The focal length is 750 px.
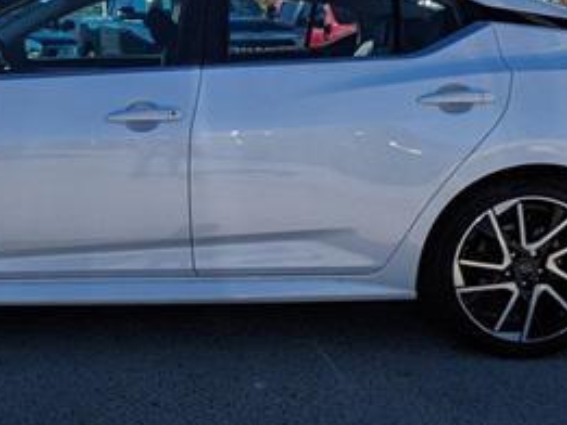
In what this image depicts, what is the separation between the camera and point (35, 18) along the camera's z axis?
2.81 metres

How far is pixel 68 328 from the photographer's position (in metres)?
3.26

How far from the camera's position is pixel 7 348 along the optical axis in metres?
3.03

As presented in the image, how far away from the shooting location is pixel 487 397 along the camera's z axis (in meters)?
2.99

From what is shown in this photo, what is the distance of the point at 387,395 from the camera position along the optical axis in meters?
2.95

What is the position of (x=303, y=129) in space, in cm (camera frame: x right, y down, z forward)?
(7, -32, 288)

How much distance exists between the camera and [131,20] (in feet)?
9.50

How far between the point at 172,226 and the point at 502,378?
54.6 inches

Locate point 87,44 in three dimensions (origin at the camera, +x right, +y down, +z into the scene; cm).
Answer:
(-78, -67, 285)

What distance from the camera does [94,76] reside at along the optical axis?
2.76 m

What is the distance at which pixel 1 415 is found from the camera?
2569 mm

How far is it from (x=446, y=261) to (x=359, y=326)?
0.58 metres

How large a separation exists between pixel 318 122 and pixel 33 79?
1106 mm

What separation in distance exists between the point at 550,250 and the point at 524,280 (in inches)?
6.2

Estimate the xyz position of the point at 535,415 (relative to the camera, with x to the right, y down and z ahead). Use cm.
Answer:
(84, 69, 290)

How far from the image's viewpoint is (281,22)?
303cm

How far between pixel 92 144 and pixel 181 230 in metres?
0.48

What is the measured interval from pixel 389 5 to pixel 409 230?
911mm
